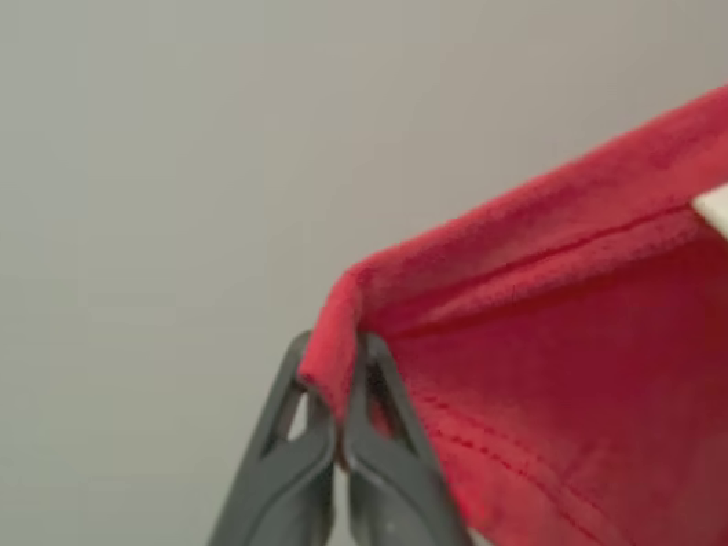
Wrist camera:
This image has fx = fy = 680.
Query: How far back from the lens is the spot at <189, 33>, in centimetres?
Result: around 38.8 cm
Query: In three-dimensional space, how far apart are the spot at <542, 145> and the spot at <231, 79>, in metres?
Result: around 0.190 m
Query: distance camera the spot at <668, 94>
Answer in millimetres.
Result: around 417 mm
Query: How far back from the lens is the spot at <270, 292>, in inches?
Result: around 16.3 in
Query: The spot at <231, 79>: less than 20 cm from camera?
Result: nope
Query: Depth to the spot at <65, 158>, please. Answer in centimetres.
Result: around 39.2 cm
